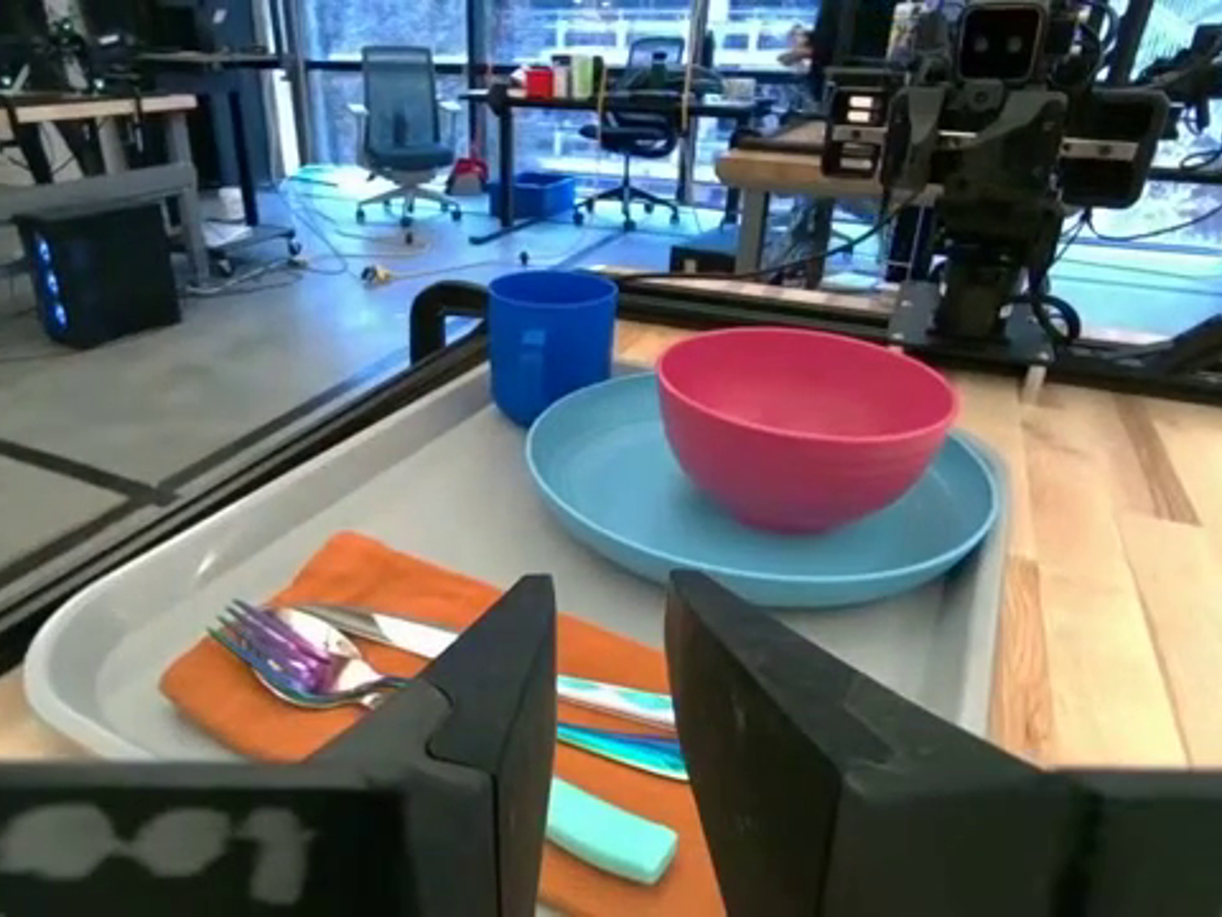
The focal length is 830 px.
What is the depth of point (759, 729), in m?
0.072
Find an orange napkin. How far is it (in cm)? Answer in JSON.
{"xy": [365, 574], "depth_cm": 38.2}
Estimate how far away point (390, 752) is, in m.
0.061
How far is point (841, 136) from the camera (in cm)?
55.1
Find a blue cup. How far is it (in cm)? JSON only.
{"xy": [546, 327], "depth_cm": 51.7}
